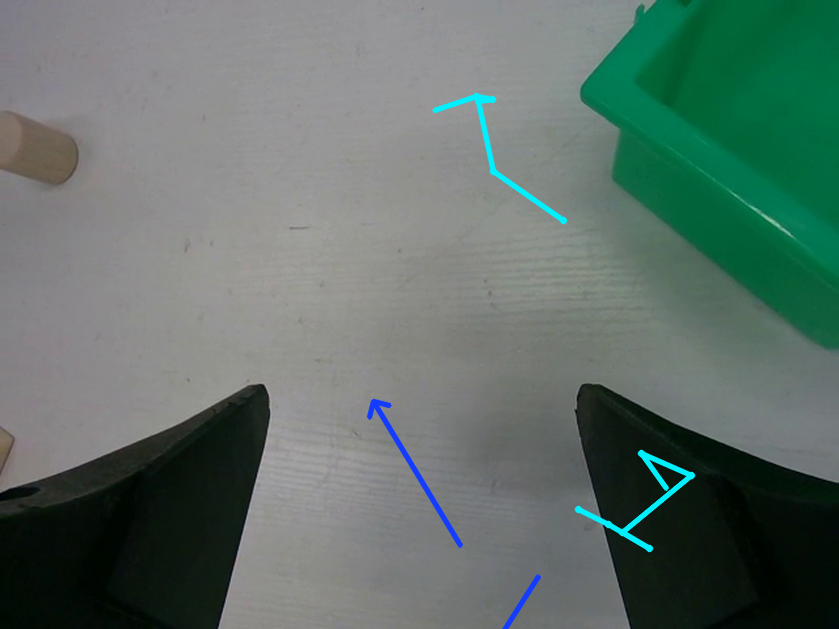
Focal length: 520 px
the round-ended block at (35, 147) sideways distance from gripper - Left by 19.7 centimetres.
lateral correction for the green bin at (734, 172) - Right.
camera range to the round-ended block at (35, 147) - 25.6 centimetres.
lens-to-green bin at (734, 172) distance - 12.1 centimetres.
